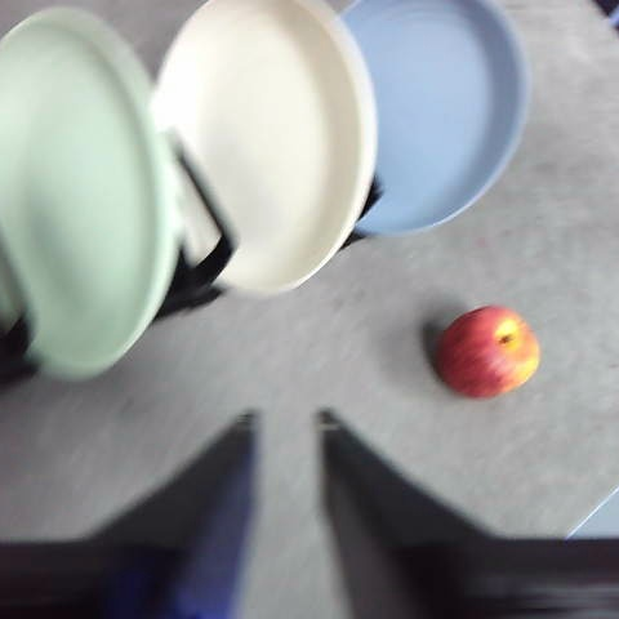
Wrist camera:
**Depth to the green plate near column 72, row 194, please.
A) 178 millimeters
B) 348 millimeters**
B

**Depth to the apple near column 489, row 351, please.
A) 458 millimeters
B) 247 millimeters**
A

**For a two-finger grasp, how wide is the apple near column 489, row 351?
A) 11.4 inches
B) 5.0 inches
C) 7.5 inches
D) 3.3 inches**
D

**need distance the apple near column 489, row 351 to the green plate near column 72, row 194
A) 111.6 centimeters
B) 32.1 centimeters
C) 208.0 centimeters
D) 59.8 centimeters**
B

